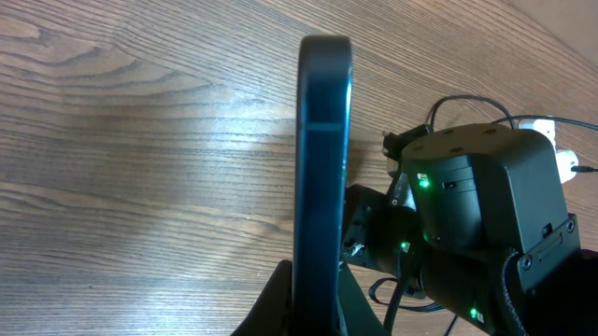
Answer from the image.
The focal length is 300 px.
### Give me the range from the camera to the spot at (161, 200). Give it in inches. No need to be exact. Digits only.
11

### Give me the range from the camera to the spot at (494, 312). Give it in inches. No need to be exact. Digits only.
6

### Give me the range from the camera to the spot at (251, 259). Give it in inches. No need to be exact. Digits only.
13

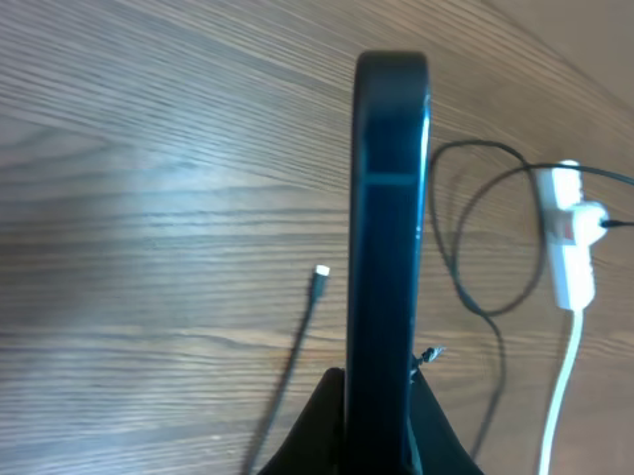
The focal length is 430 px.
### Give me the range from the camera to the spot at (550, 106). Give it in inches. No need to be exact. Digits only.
21

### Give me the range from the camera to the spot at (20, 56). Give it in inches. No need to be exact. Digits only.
10

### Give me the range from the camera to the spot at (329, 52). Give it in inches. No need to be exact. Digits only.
15

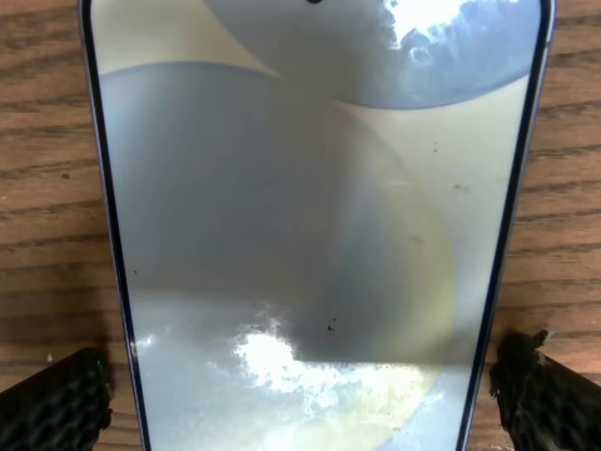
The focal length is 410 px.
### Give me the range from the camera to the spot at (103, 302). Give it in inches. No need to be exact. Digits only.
4

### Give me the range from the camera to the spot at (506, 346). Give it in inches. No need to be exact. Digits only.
4

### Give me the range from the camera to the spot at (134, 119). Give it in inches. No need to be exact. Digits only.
3

